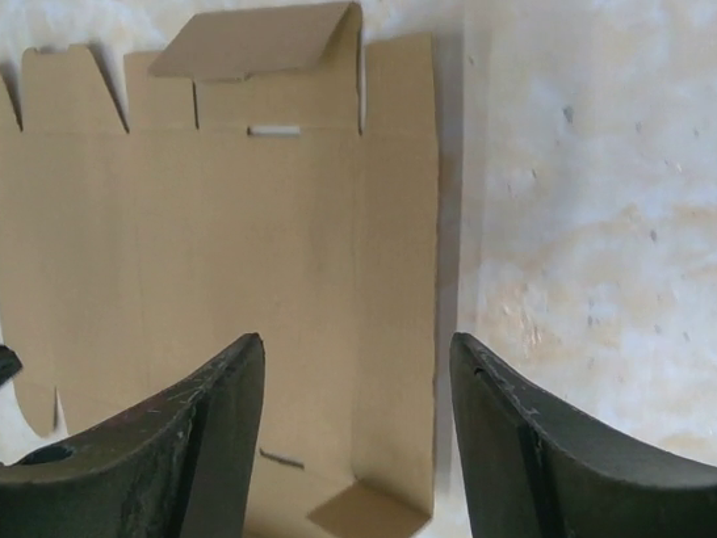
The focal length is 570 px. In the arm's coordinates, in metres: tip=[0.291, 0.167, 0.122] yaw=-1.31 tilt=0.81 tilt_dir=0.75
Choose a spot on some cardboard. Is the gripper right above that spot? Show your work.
Cardboard: pixel (192, 226)
Where the gripper would land: (472, 274)
Error right in the image ≈ -0.155 m
Error up in the image ≈ 0.013 m
Image right, in the arm's axes = (cos(yaw), sin(yaw)) = (cos(-1.31), sin(-1.31)) = (0.258, -0.966)
Image up, in the arm's axes = (-sin(yaw), cos(yaw)) = (0.966, 0.258)
Move = error right · image right + error up · image up = -0.155 · (0.258, -0.966) + 0.013 · (0.966, 0.258) = (-0.027, 0.153) m
New position = tip + move = (0.291, 0.167) + (-0.027, 0.153) = (0.264, 0.320) m
Distance to move = √((-0.027)² + 0.153²) = 0.155 m
Lined up (within 0.02 m)? 0.155 ≥ 0.02, so no
